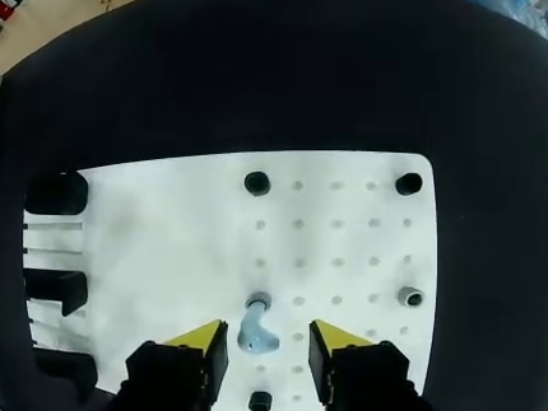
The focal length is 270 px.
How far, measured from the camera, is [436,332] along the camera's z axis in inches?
4.99

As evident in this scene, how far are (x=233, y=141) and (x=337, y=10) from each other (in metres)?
0.134

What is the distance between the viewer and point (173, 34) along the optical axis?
6.65 inches

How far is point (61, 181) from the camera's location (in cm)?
11.8

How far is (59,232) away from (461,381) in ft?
0.981

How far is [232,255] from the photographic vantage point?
0.449 ft

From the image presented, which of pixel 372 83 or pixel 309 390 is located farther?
pixel 372 83

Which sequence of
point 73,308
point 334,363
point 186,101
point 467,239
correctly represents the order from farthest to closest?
point 186,101
point 467,239
point 73,308
point 334,363

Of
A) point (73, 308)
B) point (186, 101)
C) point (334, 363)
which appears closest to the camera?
point (334, 363)

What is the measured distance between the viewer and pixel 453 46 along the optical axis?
153mm

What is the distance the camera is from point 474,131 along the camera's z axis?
0.143 m

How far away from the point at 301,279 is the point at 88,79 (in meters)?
0.229

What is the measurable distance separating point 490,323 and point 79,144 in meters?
0.319

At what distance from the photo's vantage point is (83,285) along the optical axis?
13.1 cm

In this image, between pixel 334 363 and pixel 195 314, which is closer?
pixel 334 363

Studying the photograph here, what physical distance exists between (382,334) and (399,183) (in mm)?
82

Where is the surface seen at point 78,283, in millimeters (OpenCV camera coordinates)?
(-118, 44, 126)

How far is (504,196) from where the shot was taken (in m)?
0.135

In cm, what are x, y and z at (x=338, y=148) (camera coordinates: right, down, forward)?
(3.6, -3.3, 14.7)

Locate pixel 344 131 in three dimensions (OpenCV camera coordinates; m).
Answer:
(0.040, -0.043, 0.148)

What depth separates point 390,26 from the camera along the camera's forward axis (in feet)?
0.518

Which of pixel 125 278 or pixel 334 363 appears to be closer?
pixel 334 363

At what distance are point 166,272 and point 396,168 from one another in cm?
14.0
